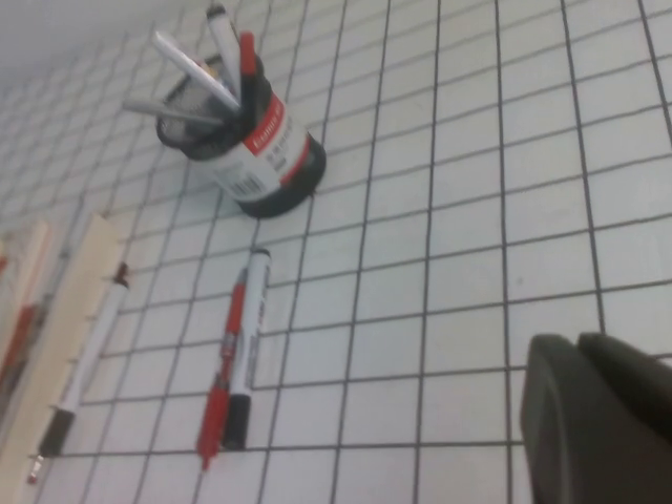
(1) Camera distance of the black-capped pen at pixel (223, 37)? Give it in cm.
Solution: 39.1cm
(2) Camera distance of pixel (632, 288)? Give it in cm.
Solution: 31.5cm
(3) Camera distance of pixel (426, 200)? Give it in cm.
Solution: 40.6cm
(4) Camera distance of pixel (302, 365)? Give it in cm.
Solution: 38.9cm
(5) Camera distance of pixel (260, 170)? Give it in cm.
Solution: 42.4cm
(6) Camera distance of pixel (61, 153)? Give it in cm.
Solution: 67.1cm
